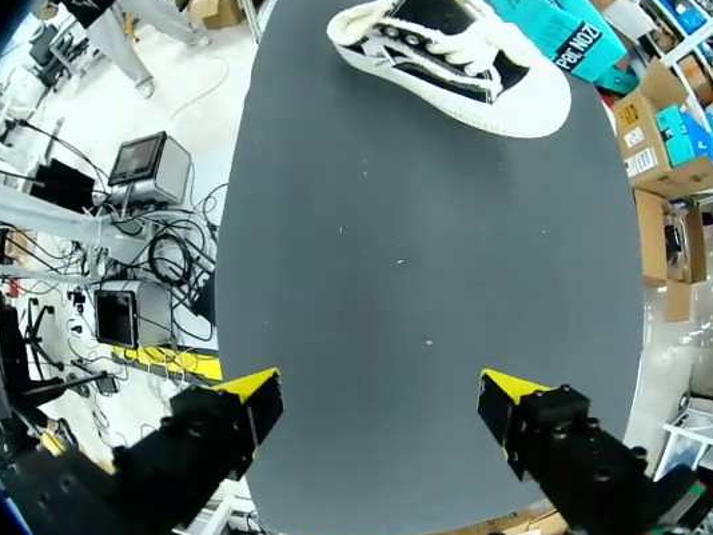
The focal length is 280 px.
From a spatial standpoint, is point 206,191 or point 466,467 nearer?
point 466,467

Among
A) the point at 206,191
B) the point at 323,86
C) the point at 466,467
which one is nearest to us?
the point at 466,467

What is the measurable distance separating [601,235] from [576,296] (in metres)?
0.122

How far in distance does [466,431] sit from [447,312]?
0.161 meters

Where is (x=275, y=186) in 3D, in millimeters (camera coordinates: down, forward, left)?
(-97, 319, 98)

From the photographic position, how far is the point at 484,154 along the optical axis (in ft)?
1.066

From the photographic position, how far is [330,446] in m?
0.289

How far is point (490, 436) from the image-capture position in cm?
29.1

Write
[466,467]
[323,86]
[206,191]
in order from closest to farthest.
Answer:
[466,467], [323,86], [206,191]

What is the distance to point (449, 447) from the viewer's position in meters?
0.289

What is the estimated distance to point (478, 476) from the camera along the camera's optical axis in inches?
11.19

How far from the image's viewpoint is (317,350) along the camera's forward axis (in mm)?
301

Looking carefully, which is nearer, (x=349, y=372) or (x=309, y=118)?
(x=349, y=372)

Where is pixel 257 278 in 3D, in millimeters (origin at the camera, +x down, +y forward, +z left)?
(12, 308, 114)

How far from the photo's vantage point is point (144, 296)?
2.514ft

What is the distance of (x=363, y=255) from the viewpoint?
0.311 m

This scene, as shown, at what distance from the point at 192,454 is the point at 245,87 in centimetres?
143.5

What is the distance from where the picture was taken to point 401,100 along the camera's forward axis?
33.2 centimetres

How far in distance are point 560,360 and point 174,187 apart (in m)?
1.255

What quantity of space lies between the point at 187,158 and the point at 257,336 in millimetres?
1062

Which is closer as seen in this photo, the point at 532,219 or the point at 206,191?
the point at 532,219

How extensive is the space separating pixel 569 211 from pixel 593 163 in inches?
5.43

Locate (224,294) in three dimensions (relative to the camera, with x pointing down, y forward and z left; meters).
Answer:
(0.031, 0.306, 0.156)
